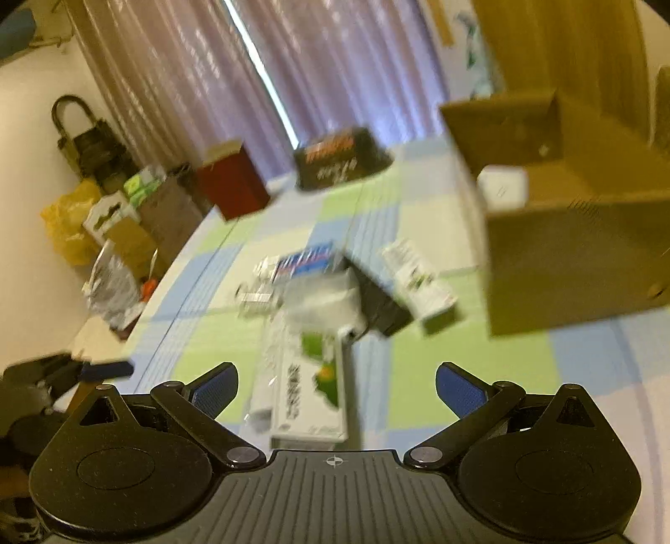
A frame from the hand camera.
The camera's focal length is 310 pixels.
### how far is the green-and-white box at <312, 389> from point <179, 101> in real life
[A] 1.758 m [B] 5.811 m [C] 2.619 m [D] 3.901 m
[A]

### I'd like to know the distance between point <260, 47> and point <337, 80>.
[A] 0.839 m [B] 0.416 m
[B]

### how far apart point <259, 334> and point <182, 156>
[A] 1.734 m [B] 1.221 m
[A]

### Is it the case that the green-and-white box at <312, 389> lies farther from the camera than point <182, 156>?
[A] Yes [B] No
[B]

